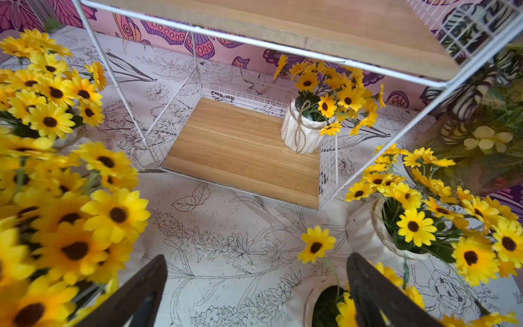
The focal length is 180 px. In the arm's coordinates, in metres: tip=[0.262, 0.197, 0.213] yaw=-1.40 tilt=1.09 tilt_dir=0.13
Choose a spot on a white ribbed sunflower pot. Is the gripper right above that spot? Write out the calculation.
White ribbed sunflower pot: at (304, 142)
Spot straight below the gripper: (244, 289)
Gap right in the image ≈ 0.101 m
Gap up in the image ≈ 0.219 m
Image right, in the arm's axes = (cos(yaw), sin(yaw)) = (cos(-1.40), sin(-1.40)) = (0.170, -0.985)
Image up, in the arm's axes = (-sin(yaw), cos(yaw)) = (0.985, 0.170)
Move = gap right * image right + gap up * image up = 0.101 * (0.170, -0.985) + 0.219 * (0.985, 0.170) = (0.233, -0.062) m
New position = tip + move = (0.262, 0.197) + (0.233, -0.062) = (0.495, 0.135) m
Length of the move = sqrt(0.233^2 + (-0.062)^2) = 0.241 m
Lined up (within 0.02 m)? 0.241 >= 0.02, so no
